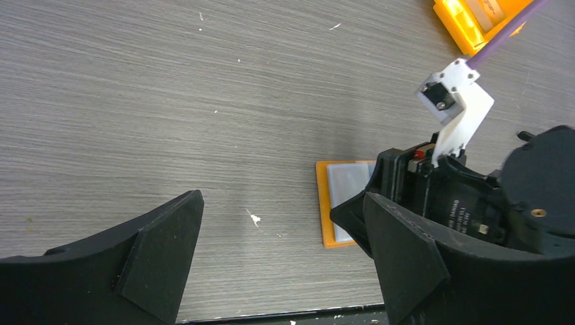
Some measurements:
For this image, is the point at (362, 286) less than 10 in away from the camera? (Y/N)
N
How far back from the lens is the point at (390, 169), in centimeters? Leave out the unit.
22.9
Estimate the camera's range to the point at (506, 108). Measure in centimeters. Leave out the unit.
52.8
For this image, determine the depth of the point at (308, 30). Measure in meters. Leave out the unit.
0.398
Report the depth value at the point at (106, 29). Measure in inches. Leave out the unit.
12.0
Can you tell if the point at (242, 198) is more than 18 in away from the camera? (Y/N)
N
